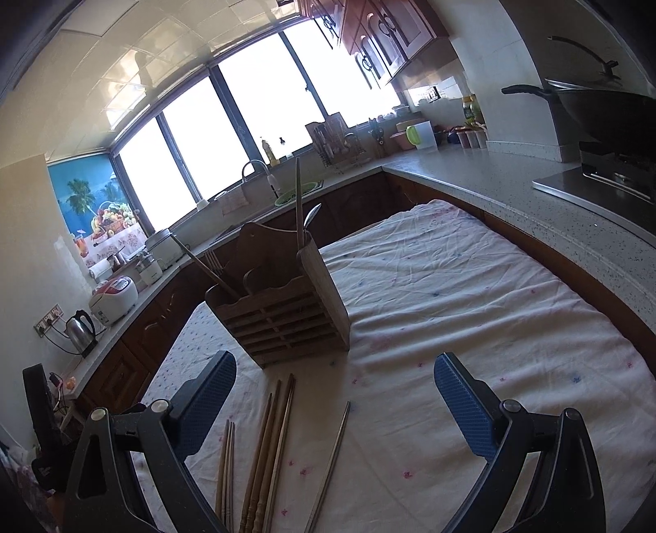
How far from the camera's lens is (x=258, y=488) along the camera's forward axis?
7.03 inches

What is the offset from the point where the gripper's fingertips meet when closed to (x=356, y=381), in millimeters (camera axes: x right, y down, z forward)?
(25, 74, 133)

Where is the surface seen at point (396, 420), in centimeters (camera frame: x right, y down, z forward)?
(5.8, 12.7, 20.2)

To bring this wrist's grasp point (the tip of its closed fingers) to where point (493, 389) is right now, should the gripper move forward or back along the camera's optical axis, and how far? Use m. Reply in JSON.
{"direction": "forward", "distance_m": 0.047}

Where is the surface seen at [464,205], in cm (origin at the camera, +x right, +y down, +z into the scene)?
(29.9, -17.3, 50.1)

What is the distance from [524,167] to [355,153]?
1.27 metres

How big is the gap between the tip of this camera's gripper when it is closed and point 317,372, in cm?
18.7

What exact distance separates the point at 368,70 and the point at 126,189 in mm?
2405

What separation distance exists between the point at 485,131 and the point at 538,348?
34.50 inches

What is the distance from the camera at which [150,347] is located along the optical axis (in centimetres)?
103.3

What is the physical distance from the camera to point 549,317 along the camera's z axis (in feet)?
0.64

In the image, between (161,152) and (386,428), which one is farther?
(161,152)

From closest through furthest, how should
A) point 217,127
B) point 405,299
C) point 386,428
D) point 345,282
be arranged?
point 386,428 → point 405,299 → point 345,282 → point 217,127

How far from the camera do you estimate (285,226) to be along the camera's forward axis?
1383 mm

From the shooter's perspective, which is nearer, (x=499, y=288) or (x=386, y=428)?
(x=386, y=428)

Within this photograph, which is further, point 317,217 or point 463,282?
point 317,217

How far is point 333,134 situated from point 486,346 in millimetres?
1604

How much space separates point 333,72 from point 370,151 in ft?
2.73

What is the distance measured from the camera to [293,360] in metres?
0.34

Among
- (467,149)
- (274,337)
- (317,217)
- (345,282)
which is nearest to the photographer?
(274,337)

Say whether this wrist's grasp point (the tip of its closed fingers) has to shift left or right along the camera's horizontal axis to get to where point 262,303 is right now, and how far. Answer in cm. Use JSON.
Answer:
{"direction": "left", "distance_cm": 8.3}

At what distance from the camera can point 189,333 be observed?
22.50 inches

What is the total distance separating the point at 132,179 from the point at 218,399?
2816 mm

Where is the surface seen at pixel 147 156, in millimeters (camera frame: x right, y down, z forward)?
(-1782, -1197, 1710)

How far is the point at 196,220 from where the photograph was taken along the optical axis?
189.1 cm

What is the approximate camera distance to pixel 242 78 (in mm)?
1495

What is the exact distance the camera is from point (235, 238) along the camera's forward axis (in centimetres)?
139.6
